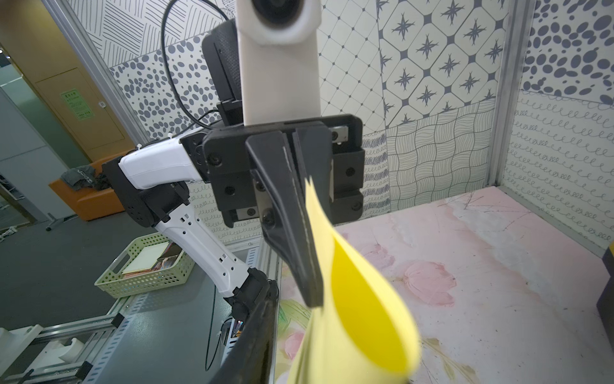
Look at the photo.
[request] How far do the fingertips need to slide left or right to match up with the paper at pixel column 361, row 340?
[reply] right 1.1cm
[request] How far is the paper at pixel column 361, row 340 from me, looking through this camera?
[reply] 4.2cm
